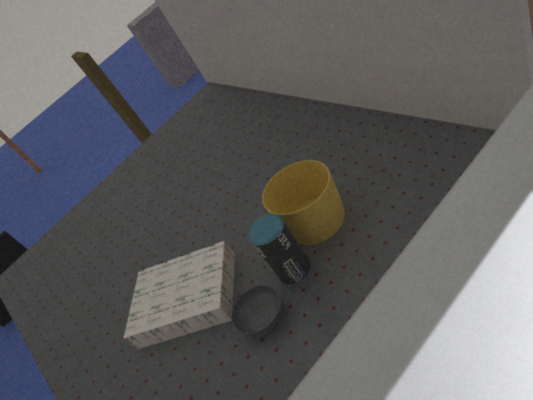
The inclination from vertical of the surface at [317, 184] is 6 degrees.
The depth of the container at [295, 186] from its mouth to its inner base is 91 mm.
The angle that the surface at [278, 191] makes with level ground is 86 degrees.
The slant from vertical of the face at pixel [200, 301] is 90 degrees.
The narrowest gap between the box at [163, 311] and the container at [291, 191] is 114 mm.
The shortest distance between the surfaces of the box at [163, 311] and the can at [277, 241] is 93 mm.
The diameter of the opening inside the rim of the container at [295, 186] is 130 mm.
